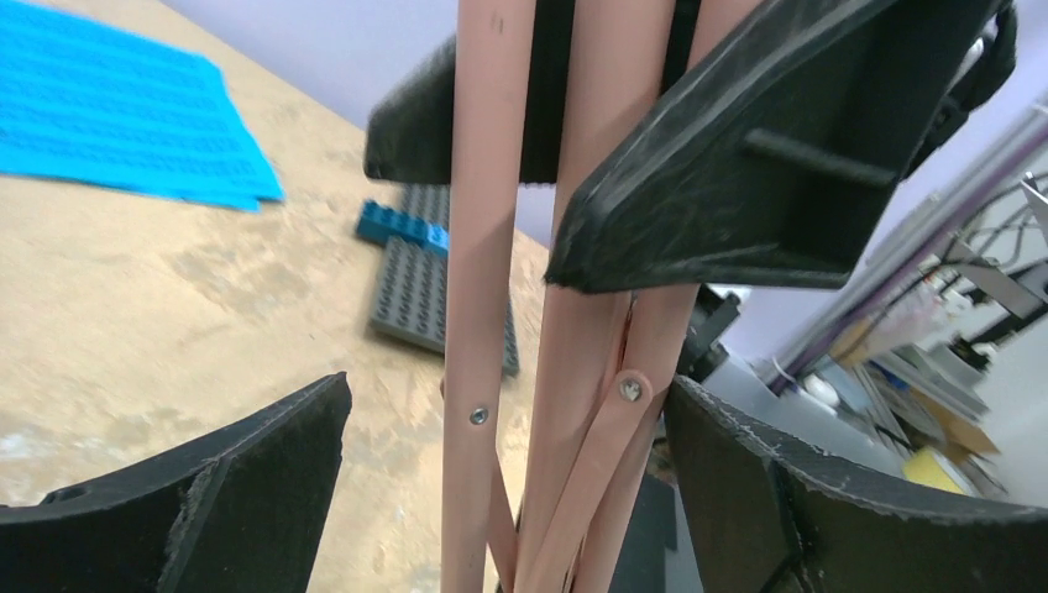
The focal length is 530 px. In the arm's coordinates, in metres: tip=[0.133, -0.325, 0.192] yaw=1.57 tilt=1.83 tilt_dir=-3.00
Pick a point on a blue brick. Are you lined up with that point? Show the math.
Blue brick: pixel (434, 237)
Where the gripper would land if it went straight down: below the image
Error right in the image ≈ -0.019 m
Error up in the image ≈ 0.358 m
Image right, in the arm's axes = (cos(yaw), sin(yaw)) = (cos(1.57), sin(1.57)) = (0.001, 1.000)
Image up, in the arm's axes = (-sin(yaw), cos(yaw)) = (-1.000, 0.001)
Move = error right × image right + error up × image up = -0.019 × (0.001, 1.000) + 0.358 × (-1.000, 0.001) = (-0.358, -0.019) m
Goal = tip + move = (0.133, -0.325) + (-0.358, -0.019) = (-0.225, -0.344) m
Length of the move = √((-0.358)² + (-0.019)²) = 0.359 m
Lined up (within 0.02 m)? 0.359 ≥ 0.02, so no
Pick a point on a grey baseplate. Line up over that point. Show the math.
Grey baseplate: pixel (409, 305)
Where the gripper would land if it went straight down: below the image
Error right in the image ≈ -0.019 m
Error up in the image ≈ 0.248 m
Image right, in the arm's axes = (cos(yaw), sin(yaw)) = (cos(1.57), sin(1.57)) = (0.001, 1.000)
Image up, in the arm's axes = (-sin(yaw), cos(yaw)) = (-1.000, 0.001)
Move = error right × image right + error up × image up = -0.019 × (0.001, 1.000) + 0.248 × (-1.000, 0.001) = (-0.248, -0.019) m
Goal = tip + move = (0.133, -0.325) + (-0.248, -0.019) = (-0.115, -0.344) m
Length of the move = √((-0.248)² + (-0.019)²) = 0.249 m
Lined up already (within 0.02 m)? 0.249 ≥ 0.02, so no
